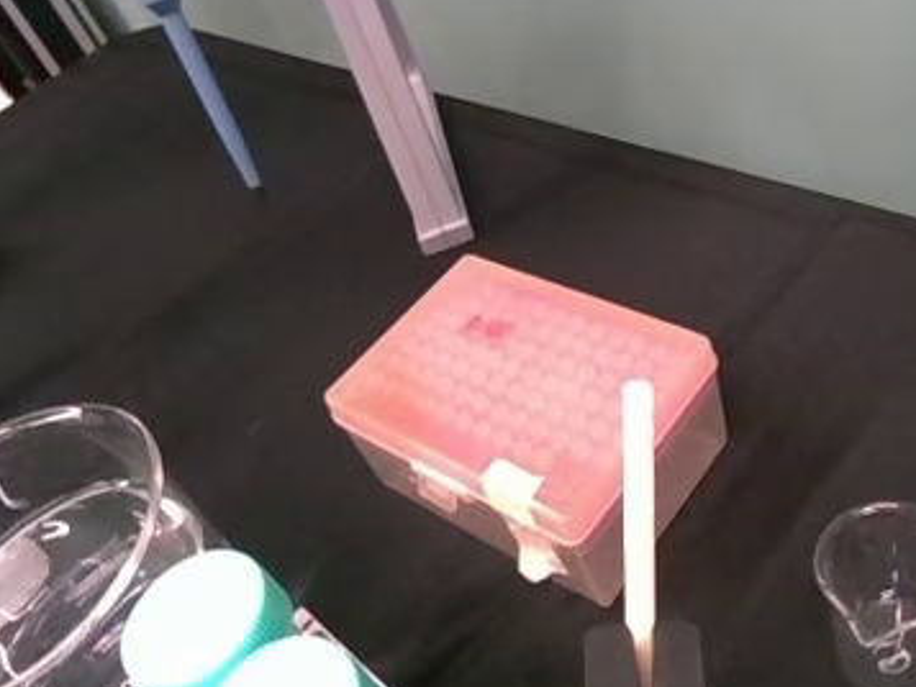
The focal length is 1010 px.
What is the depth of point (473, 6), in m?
0.993
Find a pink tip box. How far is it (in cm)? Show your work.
Location: (483, 411)
Opposite edges: (403, 316), (683, 502)
Size in pixels = sqrt((683 - 403)^2 + (502 - 316)^2) = 336 px
Actual size: about 12.3 cm
Depth = focal length * actual size / size in pixels = 1010 * 12.3 / 336 = 37.0 cm
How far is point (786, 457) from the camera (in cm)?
35.9
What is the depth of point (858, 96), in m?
0.771
